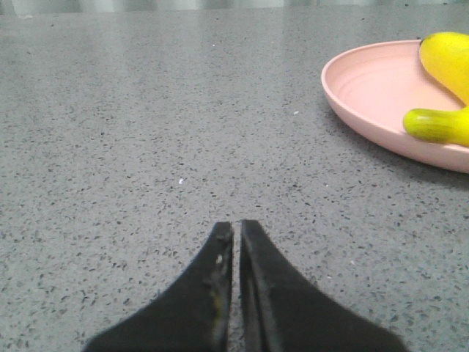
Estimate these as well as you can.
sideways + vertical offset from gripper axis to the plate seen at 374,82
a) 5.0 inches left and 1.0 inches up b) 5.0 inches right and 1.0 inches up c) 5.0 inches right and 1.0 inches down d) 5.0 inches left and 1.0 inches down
b
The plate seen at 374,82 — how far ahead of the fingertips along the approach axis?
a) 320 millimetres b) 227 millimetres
b
